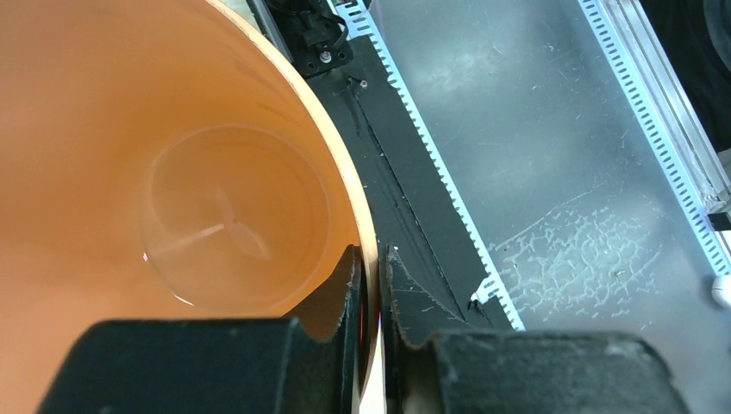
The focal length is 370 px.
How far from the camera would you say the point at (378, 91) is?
44.7 centimetres.
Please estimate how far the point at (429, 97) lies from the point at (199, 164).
33.1 centimetres.
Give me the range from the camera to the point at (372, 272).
11.4 centimetres.
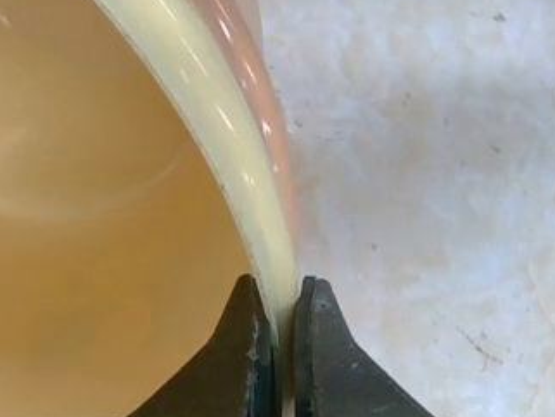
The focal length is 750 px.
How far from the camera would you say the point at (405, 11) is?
44.5 centimetres.
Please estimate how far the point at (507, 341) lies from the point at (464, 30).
18.4 centimetres.
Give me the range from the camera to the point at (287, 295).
12.1 centimetres.
